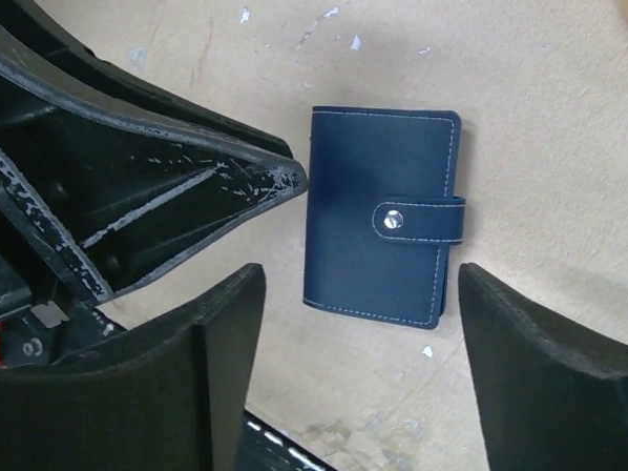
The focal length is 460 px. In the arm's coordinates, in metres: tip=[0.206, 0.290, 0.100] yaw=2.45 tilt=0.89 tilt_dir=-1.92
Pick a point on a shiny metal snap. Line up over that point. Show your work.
Shiny metal snap: pixel (392, 221)
Where the gripper would land: (420, 247)
Gap right in the image ≈ -0.013 m
Gap up in the image ≈ 0.013 m
Image right, in the arm's axes = (cos(yaw), sin(yaw)) = (cos(2.45), sin(2.45)) = (-0.770, 0.638)
Image up, in the arm's axes = (-sin(yaw), cos(yaw)) = (-0.638, -0.770)
Move = gap right * image right + gap up * image up = -0.013 * (-0.770, 0.638) + 0.013 * (-0.638, -0.770) = (0.002, -0.018) m
Goal = tip + move = (0.206, 0.290) + (0.002, -0.018) = (0.208, 0.272) m
Length of the move = sqrt(0.002^2 + (-0.018)^2) = 0.018 m
Already lined up (within 0.02 m)? 0.018 < 0.02, so yes
